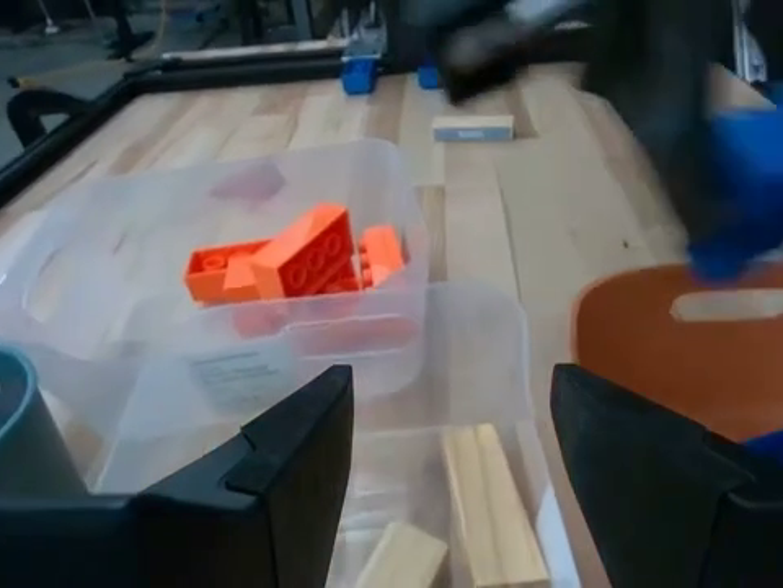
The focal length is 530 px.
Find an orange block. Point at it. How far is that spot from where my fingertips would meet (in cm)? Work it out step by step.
Where the fingertips would meet: at (452, 391), depth ≈ 11.0 cm
Orange block: at (305, 253), depth ≈ 28.0 cm
Forward = object depth - fingertip depth = 28.0 - 11.0 = 17.0 cm
Right of the fingertips ≈ -6.2 cm
Down from the fingertips ≈ -4.3 cm
Distance = sqrt(forward^2 + right^2 + down^2) = sqrt(17.0^2 + (-6.2)^2 + (-4.3)^2) = 18.6 cm
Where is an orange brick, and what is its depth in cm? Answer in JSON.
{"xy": [207, 262], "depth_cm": 33.1}
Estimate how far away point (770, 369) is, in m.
0.228
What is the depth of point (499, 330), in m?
0.217
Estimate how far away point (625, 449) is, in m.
0.078
